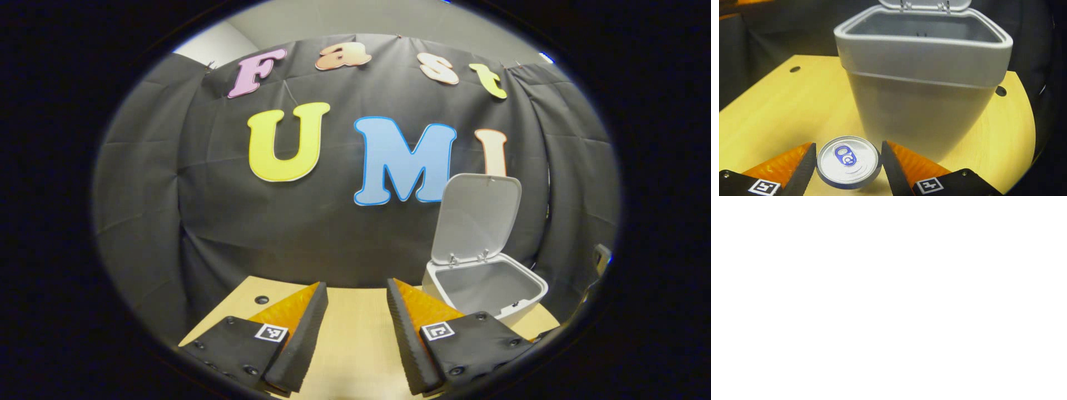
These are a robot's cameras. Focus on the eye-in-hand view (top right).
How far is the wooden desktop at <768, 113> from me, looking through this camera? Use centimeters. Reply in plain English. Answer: The wooden desktop at <768, 113> appears at a camera distance of 39.0cm.
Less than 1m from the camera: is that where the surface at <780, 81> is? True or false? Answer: True
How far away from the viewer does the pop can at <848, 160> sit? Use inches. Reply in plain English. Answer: In this image, the depth of the pop can at <848, 160> is roughly 5.3in.
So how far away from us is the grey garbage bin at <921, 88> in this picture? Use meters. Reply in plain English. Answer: The distance between the lens and the grey garbage bin at <921, 88> is 0.155m.
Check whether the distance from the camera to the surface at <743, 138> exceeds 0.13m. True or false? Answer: True
